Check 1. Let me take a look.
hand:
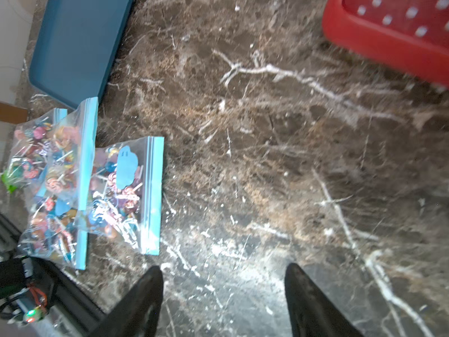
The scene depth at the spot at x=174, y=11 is 0.287 metres.
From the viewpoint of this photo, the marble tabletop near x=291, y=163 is 0.210 metres away.
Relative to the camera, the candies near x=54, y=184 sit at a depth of 0.327 metres.
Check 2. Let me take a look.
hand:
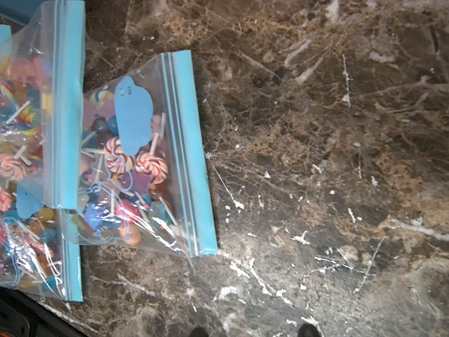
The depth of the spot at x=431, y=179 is 0.167 metres.
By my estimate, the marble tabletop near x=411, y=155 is 0.171 metres from the camera.
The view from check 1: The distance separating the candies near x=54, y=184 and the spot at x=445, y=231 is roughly 0.512 metres.
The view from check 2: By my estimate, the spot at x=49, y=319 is 0.330 metres from the camera.
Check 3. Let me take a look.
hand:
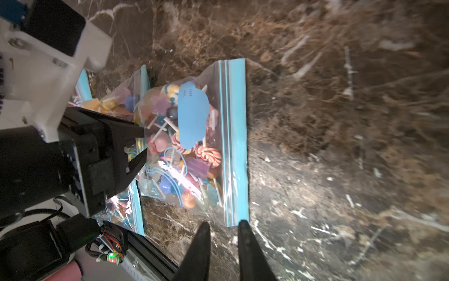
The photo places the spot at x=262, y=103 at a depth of 0.142 metres.
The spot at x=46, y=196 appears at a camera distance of 0.117 metres.
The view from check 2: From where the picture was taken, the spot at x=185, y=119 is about 0.227 metres away.
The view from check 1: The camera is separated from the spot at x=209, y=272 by 0.240 metres.
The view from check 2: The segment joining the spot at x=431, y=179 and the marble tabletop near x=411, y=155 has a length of 0.019 metres.
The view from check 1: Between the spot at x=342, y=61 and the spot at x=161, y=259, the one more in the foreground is the spot at x=342, y=61.
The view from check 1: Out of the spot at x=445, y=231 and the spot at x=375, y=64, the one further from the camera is the spot at x=375, y=64.
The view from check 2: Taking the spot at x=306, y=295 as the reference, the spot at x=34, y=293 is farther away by 0.116 metres.
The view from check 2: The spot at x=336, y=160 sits 0.192 metres from the camera.
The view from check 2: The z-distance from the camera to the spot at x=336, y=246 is 0.194 metres.
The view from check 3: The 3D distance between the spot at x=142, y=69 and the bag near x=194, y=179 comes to 0.143 metres.
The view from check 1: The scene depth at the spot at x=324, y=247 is 0.193 metres.
